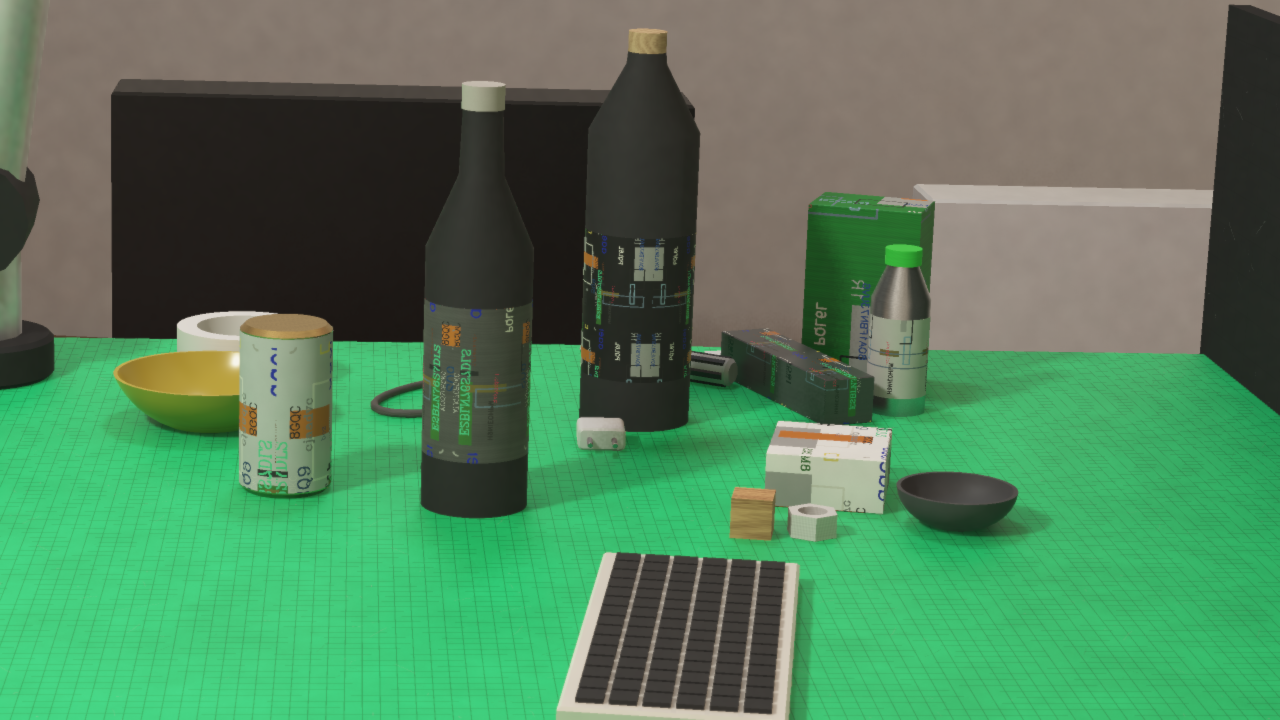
Camera distance of the bowl seen at (185, 378)? Report lengths in cm.
230 cm
Estimate how far the bottle seen at (899, 334) lies from the surface at (1199, 417) in the physical scene. Report lengths in cm.
27 cm
How far off is the bottle seen at (899, 334) from whoever took this picture? Report lengths in cm.
233 cm
What distance separates the box seen at (800, 377) from the camera? Report lengths in cm.
234 cm
Is the surface at (698, 448) or the surface at (599, 661) the nearer one?
The surface at (599, 661)
Guess how far the surface at (877, 699) is from the lens. Report lengths in cm.
169 cm
